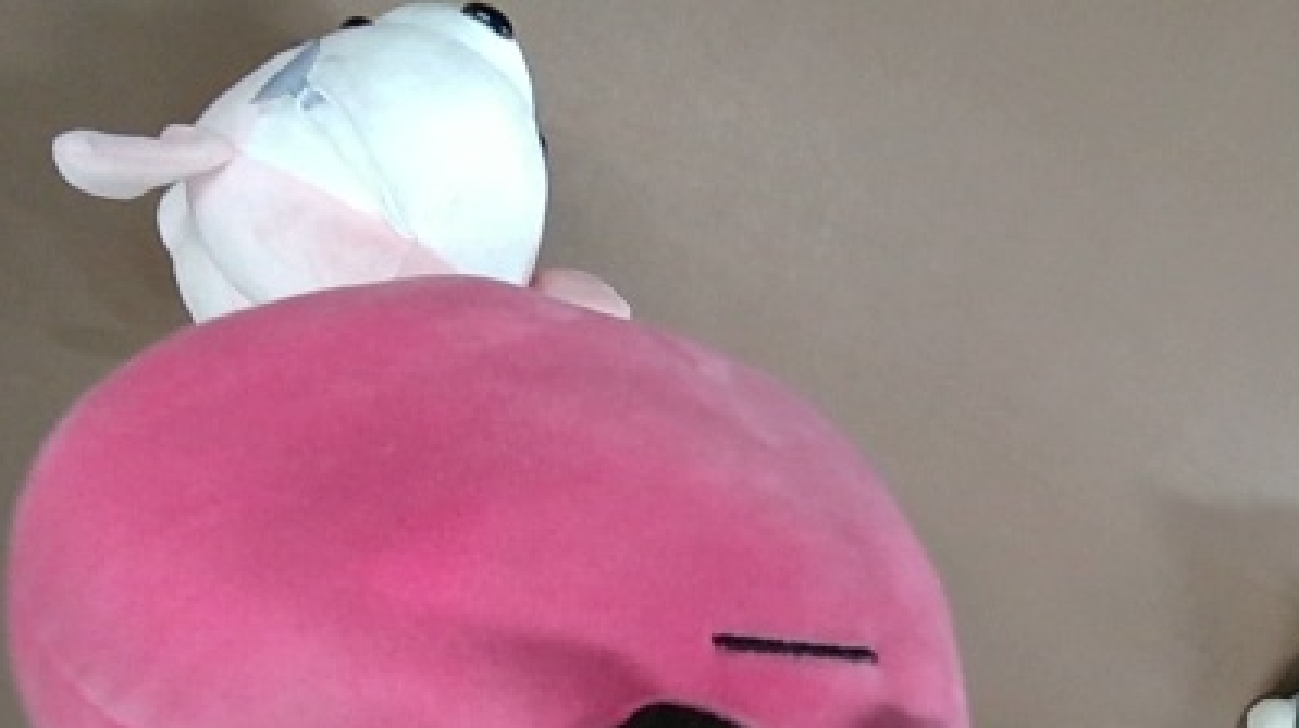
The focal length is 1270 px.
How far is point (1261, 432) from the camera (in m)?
0.800
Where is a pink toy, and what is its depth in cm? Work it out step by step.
Position in the image: (458, 618)
Edge pixels: (10, 603), (964, 703)
Size in pixels = √((964 - 10)² + (703 - 603)²) = 959 px
Real size ≈ 15.2 cm
Distance = focal length · real size / size in pixels = 1270 · 15.2 / 959 = 20.1 cm
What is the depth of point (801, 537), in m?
0.206
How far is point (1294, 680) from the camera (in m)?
0.916
